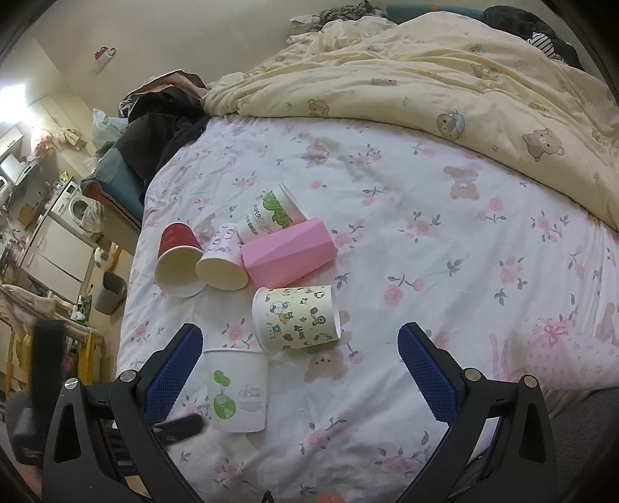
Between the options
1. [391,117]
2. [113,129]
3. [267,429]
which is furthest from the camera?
[113,129]

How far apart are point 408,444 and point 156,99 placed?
1.391 metres

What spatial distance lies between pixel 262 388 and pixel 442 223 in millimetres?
267

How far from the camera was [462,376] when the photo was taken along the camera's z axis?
0.202 ft

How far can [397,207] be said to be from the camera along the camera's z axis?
0.935 feet

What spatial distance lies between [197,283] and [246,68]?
144.9 cm

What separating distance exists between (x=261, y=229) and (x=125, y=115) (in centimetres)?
132.3

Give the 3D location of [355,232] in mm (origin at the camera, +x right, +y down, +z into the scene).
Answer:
(70, -31, 295)

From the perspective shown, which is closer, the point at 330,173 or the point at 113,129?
the point at 330,173

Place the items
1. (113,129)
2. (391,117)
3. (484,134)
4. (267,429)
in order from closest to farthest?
(267,429), (484,134), (391,117), (113,129)

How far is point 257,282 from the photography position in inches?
9.99

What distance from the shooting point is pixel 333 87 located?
40.3 centimetres

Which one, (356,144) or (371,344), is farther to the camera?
(356,144)

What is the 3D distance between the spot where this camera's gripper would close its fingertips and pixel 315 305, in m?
0.075

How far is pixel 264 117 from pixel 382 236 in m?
0.539

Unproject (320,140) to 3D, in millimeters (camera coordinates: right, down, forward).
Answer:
(39, -229, 426)

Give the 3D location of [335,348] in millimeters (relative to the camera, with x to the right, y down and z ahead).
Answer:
(35, 91, 224)

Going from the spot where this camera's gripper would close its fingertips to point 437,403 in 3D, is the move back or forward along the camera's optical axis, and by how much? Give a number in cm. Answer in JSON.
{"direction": "back", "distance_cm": 6.5}

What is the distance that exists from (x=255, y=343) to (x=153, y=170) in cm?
72.6

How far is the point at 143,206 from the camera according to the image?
0.593 m

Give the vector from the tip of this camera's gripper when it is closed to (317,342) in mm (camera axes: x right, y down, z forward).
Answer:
(14, 42, 80)

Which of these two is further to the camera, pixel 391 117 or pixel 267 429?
pixel 391 117

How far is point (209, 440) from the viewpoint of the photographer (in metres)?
0.201

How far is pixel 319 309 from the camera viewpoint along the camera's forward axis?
20.1 cm

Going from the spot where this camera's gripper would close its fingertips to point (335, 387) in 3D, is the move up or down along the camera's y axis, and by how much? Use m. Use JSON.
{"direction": "down", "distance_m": 0.086}

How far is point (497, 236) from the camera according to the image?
20.0cm

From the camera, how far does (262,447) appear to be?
0.181 meters
